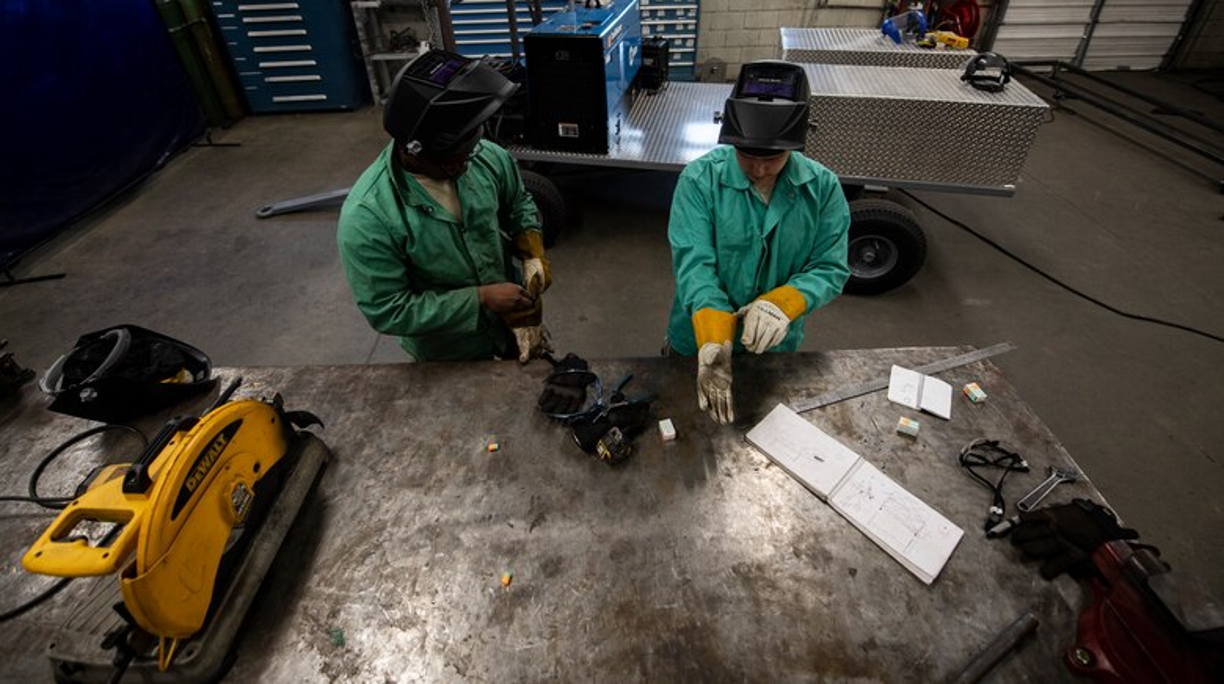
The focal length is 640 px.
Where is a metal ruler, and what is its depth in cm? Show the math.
Position in the image: (884, 382)
Endpoints: (791, 408), (1014, 345)
Apparent size = √((1014 - 791)² + (408 - 345)²) = 232 px
Actual size ≈ 48.6 cm
Distance = focal length · actual size / apparent size = 640 · 48.6 / 232 = 134.1 cm
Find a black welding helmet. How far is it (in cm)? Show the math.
Position in the image: (124, 374)
Endpoints: (40, 385), (211, 364)
Apparent size = √((211 - 40)² + (385 - 364)²) = 172 px
Actual size ≈ 34.9 cm
Distance = focal length · actual size / apparent size = 640 · 34.9 / 172 = 129.9 cm
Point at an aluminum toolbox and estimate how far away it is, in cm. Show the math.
Position in the image: (920, 127)
Endpoints: (810, 115), (1033, 140)
Apparent size = √((1033 - 810)² + (140 - 115)²) = 224 px
Actual size ≈ 81.0 cm
Distance = focal length · actual size / apparent size = 640 · 81.0 / 224 = 231.4 cm
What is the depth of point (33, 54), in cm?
312.0
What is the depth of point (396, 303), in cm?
134.8
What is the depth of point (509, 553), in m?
1.09
